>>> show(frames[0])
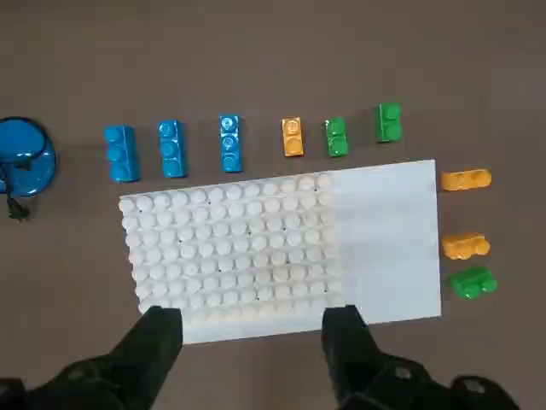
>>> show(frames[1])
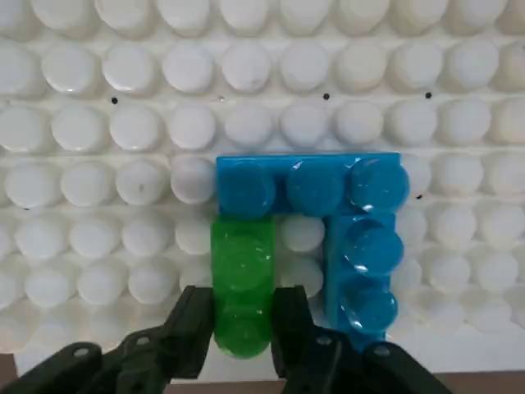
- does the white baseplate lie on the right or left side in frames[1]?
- left
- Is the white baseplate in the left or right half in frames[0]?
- right
